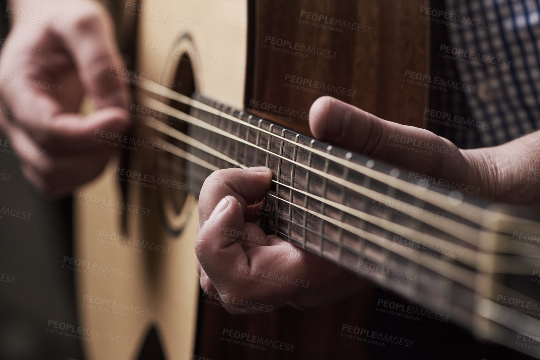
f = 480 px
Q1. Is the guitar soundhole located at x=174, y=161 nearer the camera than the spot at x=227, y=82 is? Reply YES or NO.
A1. NO

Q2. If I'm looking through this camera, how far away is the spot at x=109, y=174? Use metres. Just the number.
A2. 0.375

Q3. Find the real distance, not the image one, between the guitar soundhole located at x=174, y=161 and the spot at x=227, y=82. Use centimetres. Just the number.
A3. 8.0

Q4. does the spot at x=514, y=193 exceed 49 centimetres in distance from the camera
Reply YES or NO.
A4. NO

